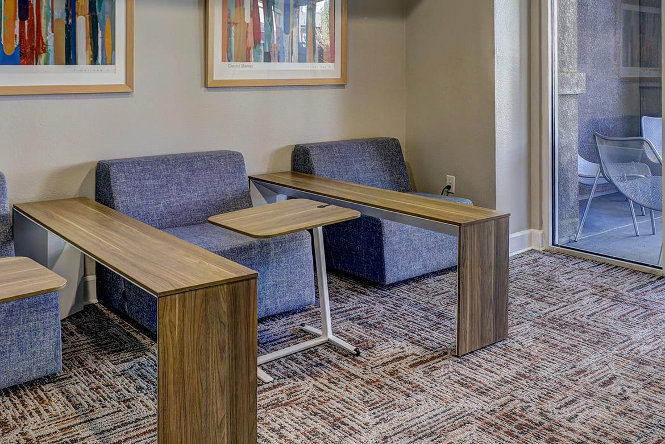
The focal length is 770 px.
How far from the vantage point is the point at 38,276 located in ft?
5.80

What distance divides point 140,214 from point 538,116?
7.09 feet

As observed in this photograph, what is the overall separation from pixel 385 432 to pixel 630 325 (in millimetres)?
1344

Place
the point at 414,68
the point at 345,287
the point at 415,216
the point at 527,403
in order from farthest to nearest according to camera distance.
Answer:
1. the point at 414,68
2. the point at 345,287
3. the point at 415,216
4. the point at 527,403

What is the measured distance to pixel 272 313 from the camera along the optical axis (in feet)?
10.1

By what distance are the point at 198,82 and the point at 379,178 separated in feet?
3.55

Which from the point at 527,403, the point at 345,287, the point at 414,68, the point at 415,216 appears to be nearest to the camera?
the point at 527,403

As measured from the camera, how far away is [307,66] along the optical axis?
386cm

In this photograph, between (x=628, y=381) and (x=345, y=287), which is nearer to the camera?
(x=628, y=381)

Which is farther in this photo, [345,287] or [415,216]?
[345,287]

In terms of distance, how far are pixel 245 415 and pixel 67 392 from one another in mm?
724

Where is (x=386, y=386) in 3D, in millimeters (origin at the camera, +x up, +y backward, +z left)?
(-524, -2457, -171)

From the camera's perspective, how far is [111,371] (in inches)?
101

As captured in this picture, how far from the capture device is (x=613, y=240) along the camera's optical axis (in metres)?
3.92

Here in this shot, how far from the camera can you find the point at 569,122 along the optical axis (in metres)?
4.04

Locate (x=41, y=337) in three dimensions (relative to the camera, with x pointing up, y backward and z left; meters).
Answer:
(-0.36, -2.40, 0.92)

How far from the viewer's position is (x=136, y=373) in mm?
2543

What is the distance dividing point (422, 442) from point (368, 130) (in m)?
2.38

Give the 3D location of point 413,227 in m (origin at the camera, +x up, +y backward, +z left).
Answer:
(-0.03, -3.65, -0.38)

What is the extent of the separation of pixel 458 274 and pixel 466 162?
1.54m

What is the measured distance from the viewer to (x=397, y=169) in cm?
411

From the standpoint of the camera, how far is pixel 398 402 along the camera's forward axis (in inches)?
92.1

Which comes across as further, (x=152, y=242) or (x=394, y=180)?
(x=394, y=180)
